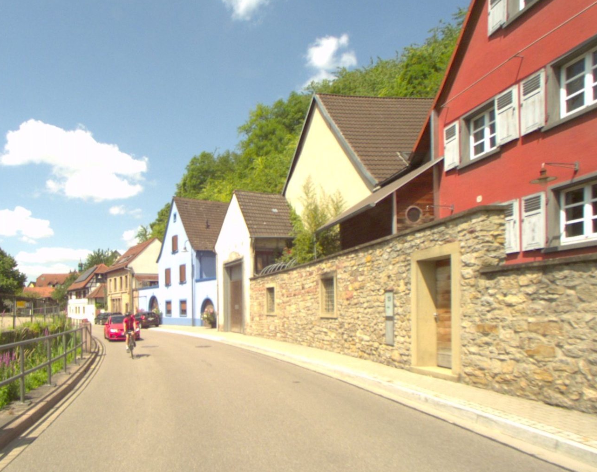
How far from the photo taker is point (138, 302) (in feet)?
152

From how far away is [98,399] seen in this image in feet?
23.3

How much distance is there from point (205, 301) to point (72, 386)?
25383mm

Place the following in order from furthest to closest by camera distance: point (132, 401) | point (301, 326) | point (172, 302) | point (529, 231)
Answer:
1. point (172, 302)
2. point (301, 326)
3. point (529, 231)
4. point (132, 401)

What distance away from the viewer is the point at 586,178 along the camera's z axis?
9.56m

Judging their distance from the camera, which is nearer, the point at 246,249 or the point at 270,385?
the point at 270,385

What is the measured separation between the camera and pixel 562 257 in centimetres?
970

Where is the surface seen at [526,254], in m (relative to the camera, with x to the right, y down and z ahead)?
(4.51, 0.51, 10.40)

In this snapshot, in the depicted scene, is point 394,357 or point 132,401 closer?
point 132,401

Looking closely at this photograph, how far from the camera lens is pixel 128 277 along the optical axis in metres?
49.1

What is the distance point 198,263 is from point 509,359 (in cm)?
2938

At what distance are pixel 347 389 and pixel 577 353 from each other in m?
3.78

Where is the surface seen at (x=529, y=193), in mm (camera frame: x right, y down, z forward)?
(4534, -749, 10624)

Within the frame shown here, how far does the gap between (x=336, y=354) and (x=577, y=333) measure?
291 inches

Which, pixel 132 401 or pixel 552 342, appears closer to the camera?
pixel 552 342

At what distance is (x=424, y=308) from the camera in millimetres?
9104

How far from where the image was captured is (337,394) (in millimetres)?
8018

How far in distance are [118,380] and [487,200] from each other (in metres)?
9.75

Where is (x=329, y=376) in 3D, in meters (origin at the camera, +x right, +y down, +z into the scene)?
(0.65, 3.30, 10.07)

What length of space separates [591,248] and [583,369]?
4.25 m

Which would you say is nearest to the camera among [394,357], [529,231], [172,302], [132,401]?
[132,401]

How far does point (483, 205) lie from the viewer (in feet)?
38.6

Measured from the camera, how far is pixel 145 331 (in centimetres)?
3019
